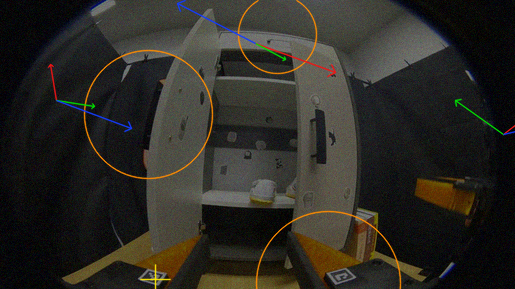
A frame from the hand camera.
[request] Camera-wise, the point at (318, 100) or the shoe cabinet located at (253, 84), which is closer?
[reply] point at (318, 100)
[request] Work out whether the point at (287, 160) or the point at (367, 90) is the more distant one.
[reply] point at (367, 90)
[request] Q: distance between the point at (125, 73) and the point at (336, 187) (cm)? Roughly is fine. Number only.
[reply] 148
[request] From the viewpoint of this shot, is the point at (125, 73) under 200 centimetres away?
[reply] Yep
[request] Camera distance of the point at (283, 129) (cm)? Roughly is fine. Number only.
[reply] 77
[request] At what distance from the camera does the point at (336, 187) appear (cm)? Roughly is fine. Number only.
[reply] 40
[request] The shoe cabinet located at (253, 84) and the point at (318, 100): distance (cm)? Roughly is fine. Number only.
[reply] 24
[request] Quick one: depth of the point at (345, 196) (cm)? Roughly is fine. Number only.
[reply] 41
